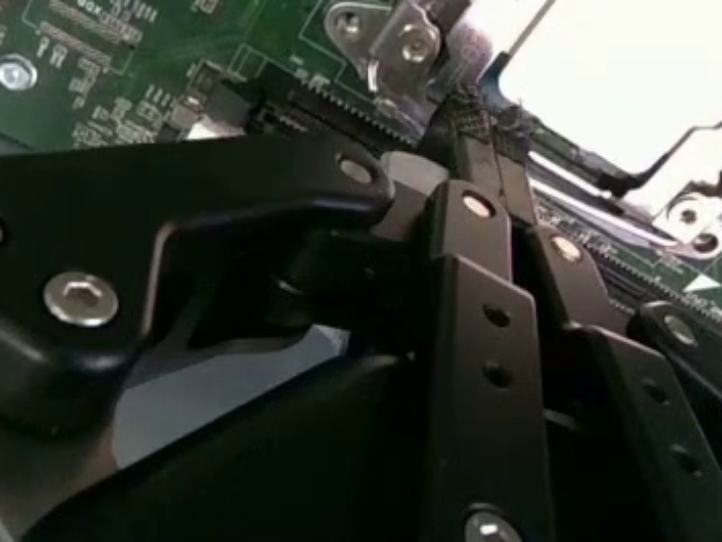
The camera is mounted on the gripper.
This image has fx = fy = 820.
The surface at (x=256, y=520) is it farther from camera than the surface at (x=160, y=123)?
No.
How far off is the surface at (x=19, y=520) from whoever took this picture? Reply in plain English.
That's 67 mm.
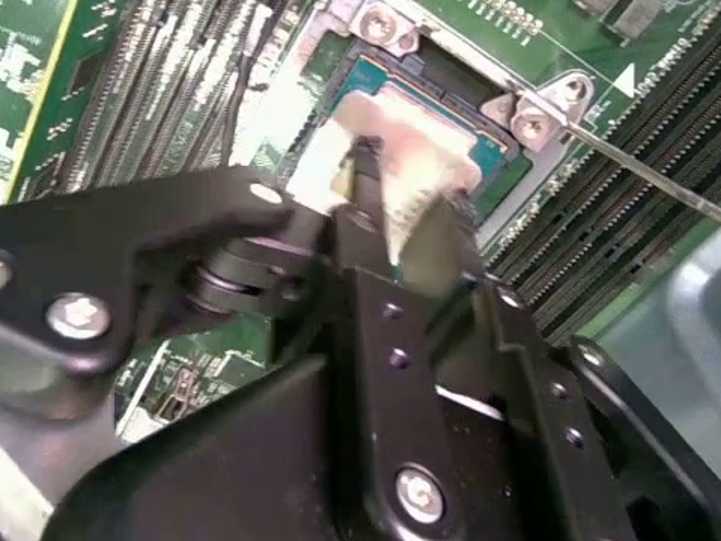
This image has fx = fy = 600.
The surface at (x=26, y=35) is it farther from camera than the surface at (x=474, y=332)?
Yes.
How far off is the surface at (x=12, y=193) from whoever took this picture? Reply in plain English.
That's 139 mm.
